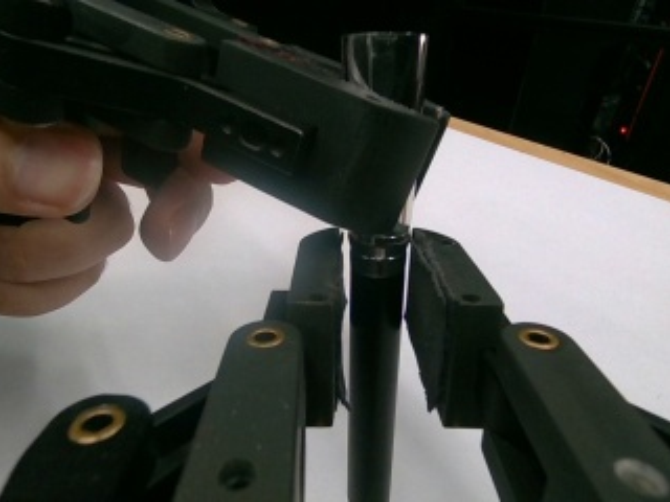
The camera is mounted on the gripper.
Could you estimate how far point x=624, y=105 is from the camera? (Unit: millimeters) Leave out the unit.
1776
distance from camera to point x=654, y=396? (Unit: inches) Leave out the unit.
8
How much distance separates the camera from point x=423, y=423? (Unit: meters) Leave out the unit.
0.19
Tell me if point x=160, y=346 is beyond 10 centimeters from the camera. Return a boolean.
True
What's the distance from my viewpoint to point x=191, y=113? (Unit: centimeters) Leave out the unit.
8
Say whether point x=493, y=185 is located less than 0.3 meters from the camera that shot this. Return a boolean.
False
